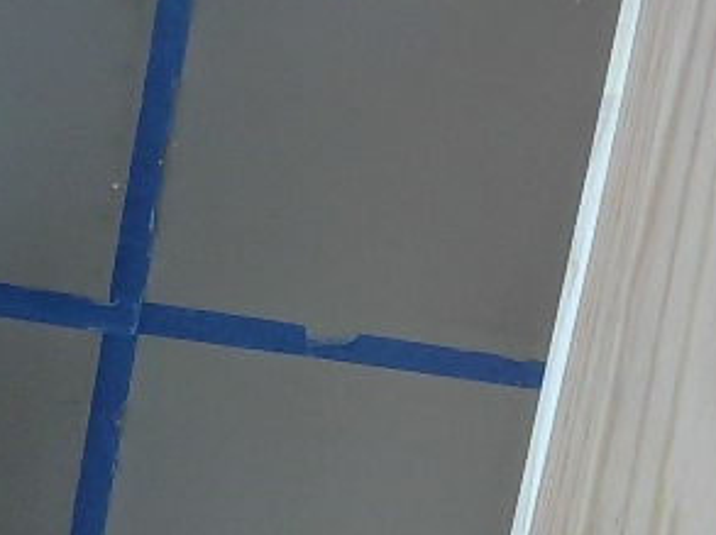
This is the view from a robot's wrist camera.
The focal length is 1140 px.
Q1. What distance is pixel 177,396 from the camera at?
A1. Roughly 35.5 cm

Q2. I'd like the distance from the camera to pixel 445,348.
A2. Roughly 36.6 cm

Q3. Give me the depth of pixel 155,482.
A3. Roughly 35.7 cm

Q4. Let me know the depth of pixel 164,245.
A4. Roughly 34.9 cm

